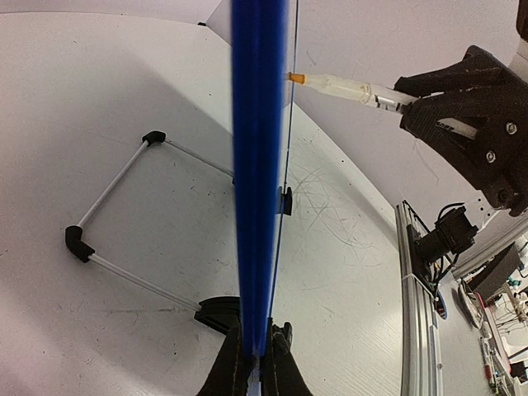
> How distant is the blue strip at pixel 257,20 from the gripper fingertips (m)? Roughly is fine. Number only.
0.10
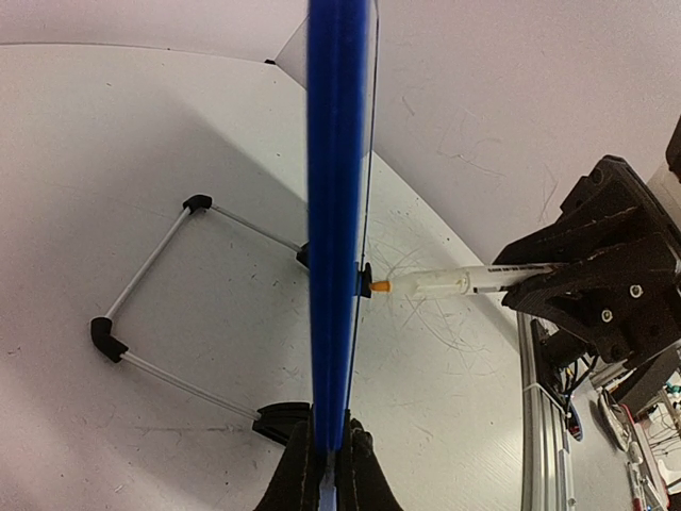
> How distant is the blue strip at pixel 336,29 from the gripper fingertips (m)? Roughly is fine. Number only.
0.10
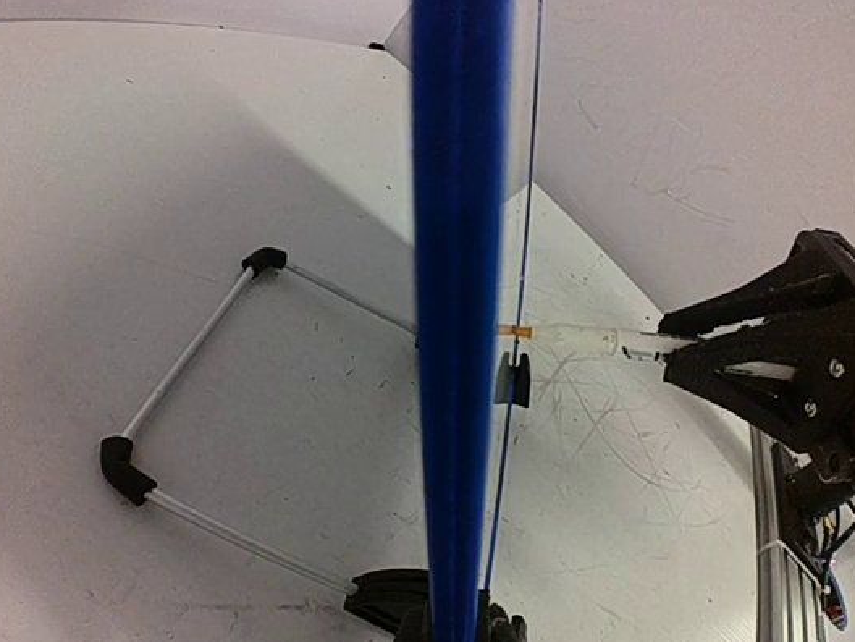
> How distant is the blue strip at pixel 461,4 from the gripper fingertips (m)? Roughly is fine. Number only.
0.10
